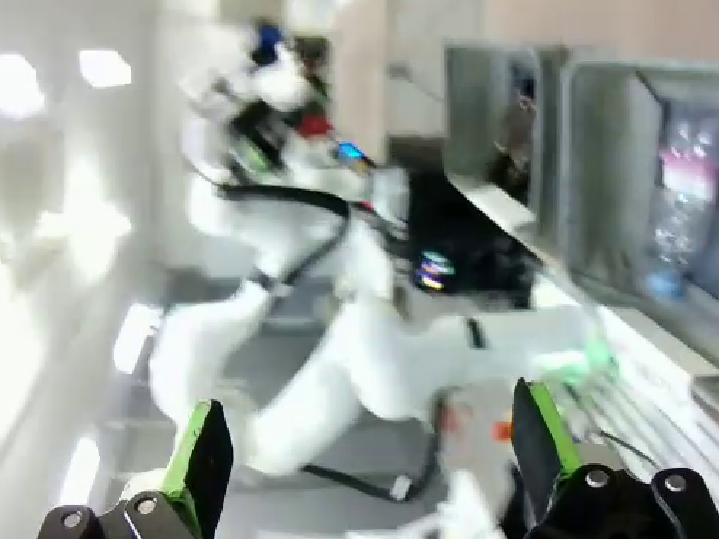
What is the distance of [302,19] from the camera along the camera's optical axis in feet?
15.58

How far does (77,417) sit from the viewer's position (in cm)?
298.3

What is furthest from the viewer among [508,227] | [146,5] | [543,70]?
[146,5]

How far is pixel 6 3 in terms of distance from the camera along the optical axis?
6.824 feet

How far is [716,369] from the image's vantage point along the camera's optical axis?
0.34m

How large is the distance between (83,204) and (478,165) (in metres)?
3.29

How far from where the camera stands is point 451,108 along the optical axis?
767 millimetres

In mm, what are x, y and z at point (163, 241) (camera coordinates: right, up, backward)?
(-2114, 313, -5446)

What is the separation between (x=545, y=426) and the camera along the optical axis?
0.11 meters

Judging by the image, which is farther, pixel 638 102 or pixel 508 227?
pixel 508 227

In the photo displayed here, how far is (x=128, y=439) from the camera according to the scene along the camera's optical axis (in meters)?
3.36

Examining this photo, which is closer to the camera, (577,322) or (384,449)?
(577,322)

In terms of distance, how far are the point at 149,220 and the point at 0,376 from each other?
291.0cm

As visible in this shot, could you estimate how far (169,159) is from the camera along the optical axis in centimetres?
513.3

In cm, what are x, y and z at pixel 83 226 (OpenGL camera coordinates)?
(-191.3, 30.6, -332.2)

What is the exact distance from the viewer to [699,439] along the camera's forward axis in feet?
1.79

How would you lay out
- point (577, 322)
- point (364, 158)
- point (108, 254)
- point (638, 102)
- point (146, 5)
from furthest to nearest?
point (146, 5)
point (108, 254)
point (364, 158)
point (577, 322)
point (638, 102)

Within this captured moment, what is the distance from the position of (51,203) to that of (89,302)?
0.83m

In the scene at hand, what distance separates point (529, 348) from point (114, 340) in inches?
146.42

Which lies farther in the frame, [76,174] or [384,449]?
[384,449]

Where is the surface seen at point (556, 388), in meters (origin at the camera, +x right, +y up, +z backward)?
(0.327, -0.195, -0.819)

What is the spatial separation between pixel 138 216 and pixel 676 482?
4.98 m

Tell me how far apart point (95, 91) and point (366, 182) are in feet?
8.98
